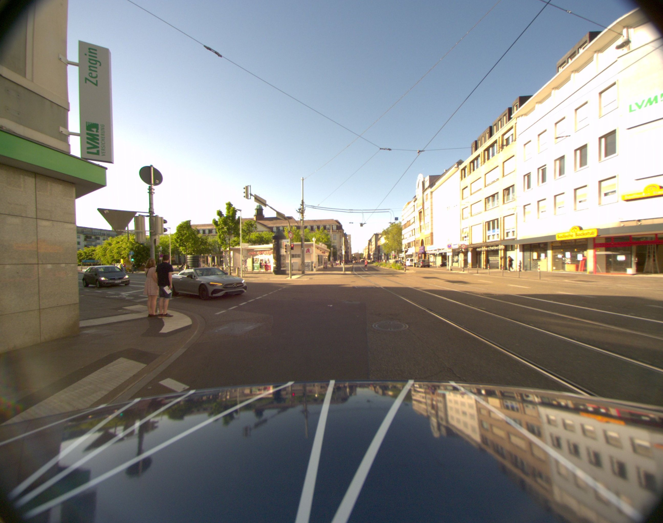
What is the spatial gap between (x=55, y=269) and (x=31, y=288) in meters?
0.50

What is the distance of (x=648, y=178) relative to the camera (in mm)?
13909

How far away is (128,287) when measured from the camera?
1729cm

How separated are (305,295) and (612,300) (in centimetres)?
1176

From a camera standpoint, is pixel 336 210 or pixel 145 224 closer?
pixel 145 224

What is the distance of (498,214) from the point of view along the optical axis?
91.8ft

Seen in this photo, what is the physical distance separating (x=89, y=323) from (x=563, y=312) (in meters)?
13.7

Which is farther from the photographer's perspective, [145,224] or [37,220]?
[145,224]

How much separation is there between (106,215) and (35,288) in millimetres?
2914

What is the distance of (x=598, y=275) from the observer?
54.5 ft

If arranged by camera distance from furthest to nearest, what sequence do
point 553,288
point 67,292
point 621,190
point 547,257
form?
point 547,257, point 621,190, point 553,288, point 67,292

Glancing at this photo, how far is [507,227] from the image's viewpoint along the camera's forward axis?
26.6 metres

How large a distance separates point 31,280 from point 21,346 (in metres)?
1.19

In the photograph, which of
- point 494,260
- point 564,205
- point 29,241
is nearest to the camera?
point 29,241

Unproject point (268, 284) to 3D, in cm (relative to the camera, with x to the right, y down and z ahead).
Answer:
(-458, 144, 1665)

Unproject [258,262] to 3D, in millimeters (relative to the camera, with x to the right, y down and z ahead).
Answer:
(-11805, -212, 37212)

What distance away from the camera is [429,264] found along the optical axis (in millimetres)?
44573

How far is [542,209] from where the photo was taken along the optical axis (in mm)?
21576

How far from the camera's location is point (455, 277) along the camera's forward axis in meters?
18.8

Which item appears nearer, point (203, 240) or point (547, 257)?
point (547, 257)

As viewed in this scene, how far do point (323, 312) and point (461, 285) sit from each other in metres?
9.91

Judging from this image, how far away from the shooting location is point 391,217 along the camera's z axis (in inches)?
925

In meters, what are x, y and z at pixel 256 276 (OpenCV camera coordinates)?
(-8.40, 1.33, 25.66)
